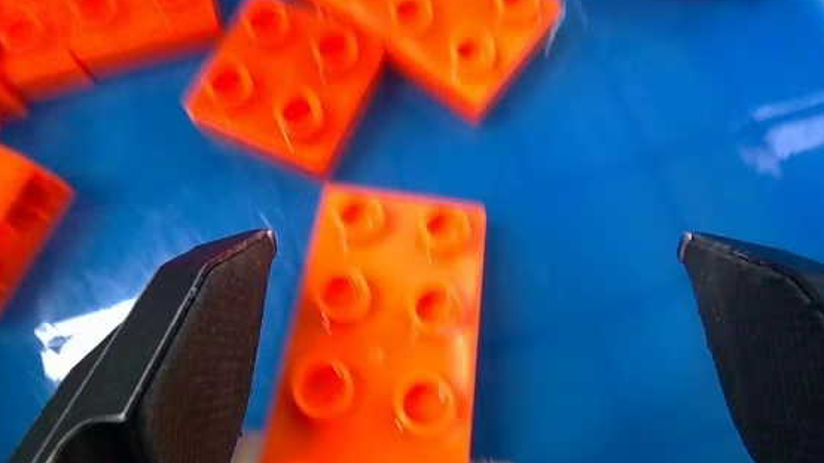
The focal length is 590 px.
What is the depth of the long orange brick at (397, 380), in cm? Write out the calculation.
True span ≈ 3.3 cm
Endpoints: (283, 370), (473, 387)
Apparent span = √((473 - 283)² + (387 - 370)²) = 191 px
Depth = focal length × true span / apparent span = 590 × 3.3 / 191 = 10.2 cm
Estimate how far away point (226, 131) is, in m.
0.127
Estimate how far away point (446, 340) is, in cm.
10.4
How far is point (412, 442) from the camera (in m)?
0.096
